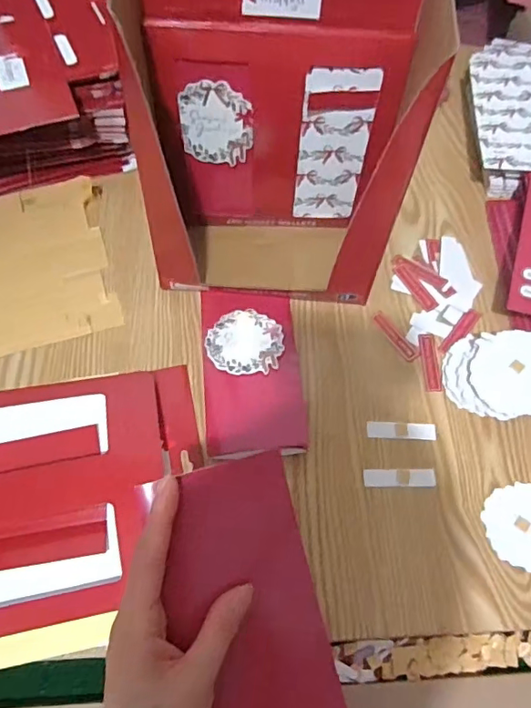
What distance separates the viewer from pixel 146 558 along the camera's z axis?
246 mm

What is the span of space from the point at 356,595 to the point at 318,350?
0.693ft

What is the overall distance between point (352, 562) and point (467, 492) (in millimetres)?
113

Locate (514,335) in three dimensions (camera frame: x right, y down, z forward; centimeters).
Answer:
(21.7, -1.3, 44.2)

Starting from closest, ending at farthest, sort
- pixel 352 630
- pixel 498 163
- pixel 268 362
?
1. pixel 352 630
2. pixel 268 362
3. pixel 498 163

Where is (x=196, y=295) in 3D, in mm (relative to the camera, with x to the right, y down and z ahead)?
(-64, -51, 488)

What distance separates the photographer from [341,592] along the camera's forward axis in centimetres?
36.2

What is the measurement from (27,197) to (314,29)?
1.055 ft

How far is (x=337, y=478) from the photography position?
40.7cm

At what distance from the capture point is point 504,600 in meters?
0.360

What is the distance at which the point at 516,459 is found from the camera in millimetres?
419

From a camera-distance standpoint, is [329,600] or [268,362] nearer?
[329,600]

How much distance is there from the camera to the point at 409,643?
35.2cm

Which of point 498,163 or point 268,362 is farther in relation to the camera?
point 498,163

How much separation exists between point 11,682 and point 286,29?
19.45 inches

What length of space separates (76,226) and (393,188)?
0.315m

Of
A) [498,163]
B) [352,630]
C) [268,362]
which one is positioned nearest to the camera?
[352,630]

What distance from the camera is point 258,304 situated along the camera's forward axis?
1.570ft

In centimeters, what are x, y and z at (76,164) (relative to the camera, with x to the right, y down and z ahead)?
(-18.7, -18.4, 53.7)

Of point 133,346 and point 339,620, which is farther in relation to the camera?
point 133,346

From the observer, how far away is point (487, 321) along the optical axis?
0.481 metres

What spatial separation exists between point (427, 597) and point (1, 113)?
1.731 ft

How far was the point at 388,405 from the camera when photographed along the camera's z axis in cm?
44.1
